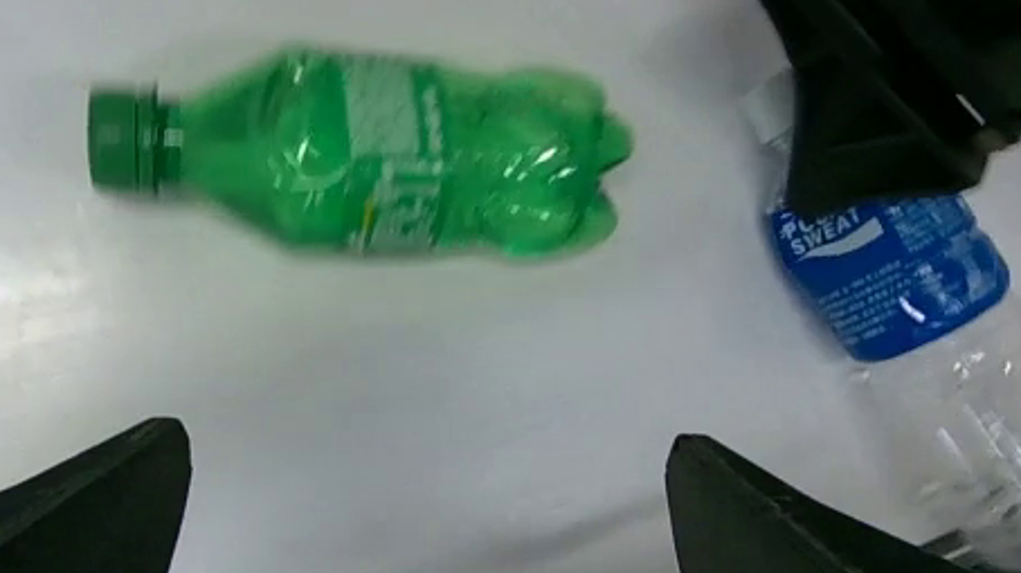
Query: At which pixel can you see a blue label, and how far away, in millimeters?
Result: (900, 275), 314 millimeters
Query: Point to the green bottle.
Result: (392, 158)
